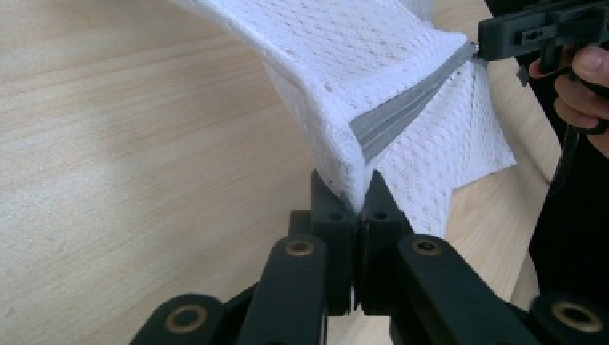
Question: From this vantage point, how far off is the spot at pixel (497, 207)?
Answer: 278 millimeters

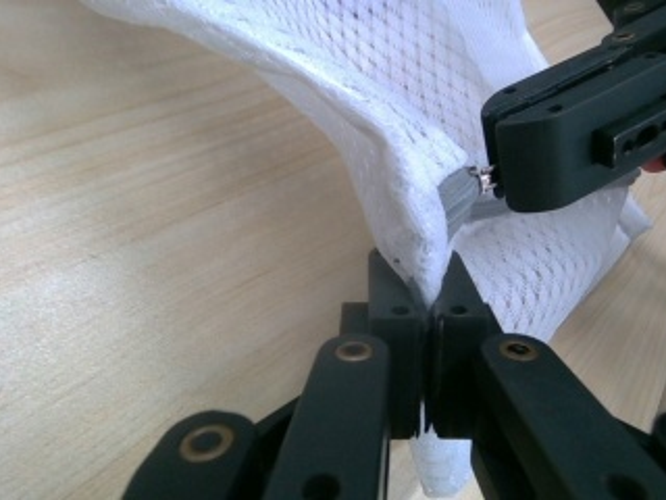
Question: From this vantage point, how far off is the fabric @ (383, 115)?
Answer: 91 millimeters

